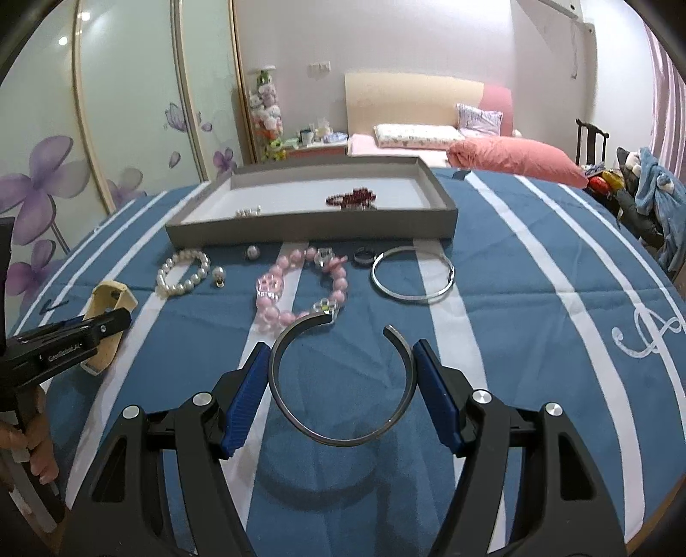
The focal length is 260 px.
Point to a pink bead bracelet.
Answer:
(300,291)

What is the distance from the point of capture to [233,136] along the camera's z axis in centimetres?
174.0

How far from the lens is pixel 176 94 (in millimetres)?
1018

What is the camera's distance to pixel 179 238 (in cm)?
26.7

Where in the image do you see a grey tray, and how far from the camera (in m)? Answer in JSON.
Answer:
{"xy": [313, 227], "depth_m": 0.252}

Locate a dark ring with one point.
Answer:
(363, 257)

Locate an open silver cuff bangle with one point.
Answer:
[343,386]

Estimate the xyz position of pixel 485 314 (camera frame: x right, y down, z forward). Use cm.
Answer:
(10.5, 2.7, 17.5)

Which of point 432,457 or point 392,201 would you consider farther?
point 392,201

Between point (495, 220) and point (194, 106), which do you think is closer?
point (495, 220)

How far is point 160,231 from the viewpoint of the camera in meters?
0.333

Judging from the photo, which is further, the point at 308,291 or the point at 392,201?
the point at 392,201

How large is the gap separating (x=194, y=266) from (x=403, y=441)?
25.1 cm

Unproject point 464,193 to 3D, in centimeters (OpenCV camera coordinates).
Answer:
(17.8, -12.4, 34.6)

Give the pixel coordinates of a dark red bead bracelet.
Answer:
(352, 198)

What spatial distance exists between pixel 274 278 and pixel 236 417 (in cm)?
14.8

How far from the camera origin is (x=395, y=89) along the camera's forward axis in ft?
5.546

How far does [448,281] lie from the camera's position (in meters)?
0.204

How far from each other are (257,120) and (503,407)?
90.42 inches

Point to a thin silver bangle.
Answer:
(413, 277)

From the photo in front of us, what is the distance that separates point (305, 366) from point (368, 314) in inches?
2.28

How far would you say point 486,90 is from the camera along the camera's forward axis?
61.58 inches

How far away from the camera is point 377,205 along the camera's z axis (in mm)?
319
